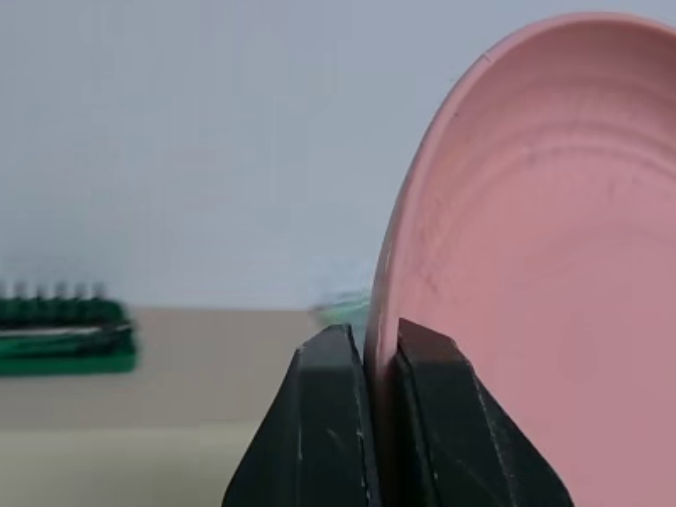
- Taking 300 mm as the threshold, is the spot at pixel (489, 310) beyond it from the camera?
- nope
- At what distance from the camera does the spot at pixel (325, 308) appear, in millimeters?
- Somewhere near 752 mm.
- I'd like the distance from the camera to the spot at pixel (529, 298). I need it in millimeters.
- The spot at pixel (529, 298) sits about 143 mm away.
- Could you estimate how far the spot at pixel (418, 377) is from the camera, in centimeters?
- The depth is 7.6 cm.
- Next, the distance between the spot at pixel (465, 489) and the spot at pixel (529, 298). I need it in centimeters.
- Roughly 8.5 cm in a straight line.
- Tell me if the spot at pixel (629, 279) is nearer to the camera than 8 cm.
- nope
